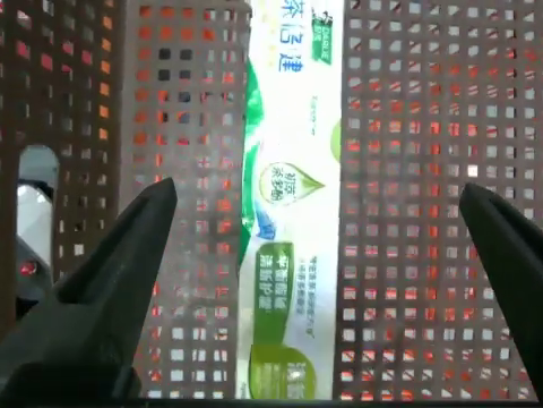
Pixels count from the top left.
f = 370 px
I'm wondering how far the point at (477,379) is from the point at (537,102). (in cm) The real-world distance between the point at (537,102) and the point at (477,379) is approximately 15.0cm.
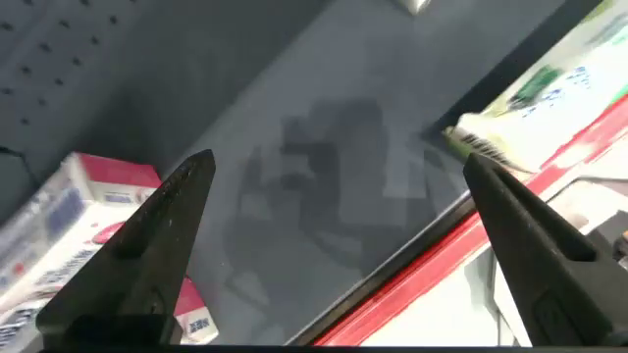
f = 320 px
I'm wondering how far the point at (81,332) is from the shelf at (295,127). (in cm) The real-world distance between the shelf at (295,127) and the point at (81,332) is approximately 16.6cm.
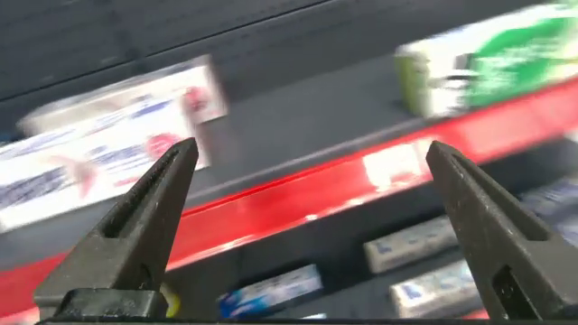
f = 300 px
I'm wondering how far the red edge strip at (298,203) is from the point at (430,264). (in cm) The real-world distance between the point at (430,264) and the red edge strip at (298,203) is approximately 45.1cm.
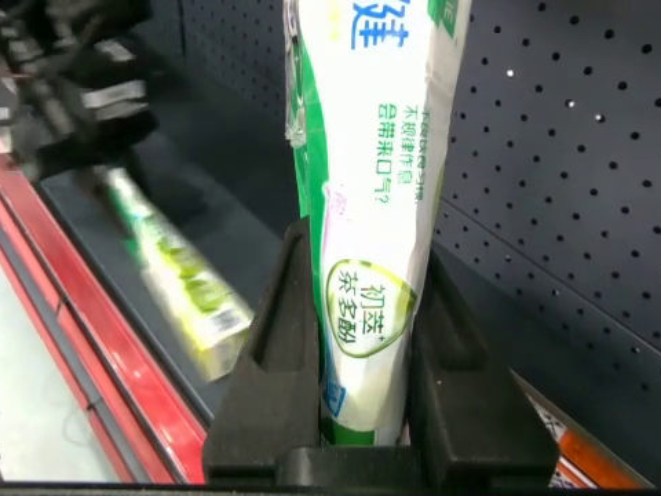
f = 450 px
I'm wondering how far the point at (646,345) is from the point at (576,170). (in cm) The real-world distance between the point at (576,170) and the point at (646,345) is approximately 15.1cm.
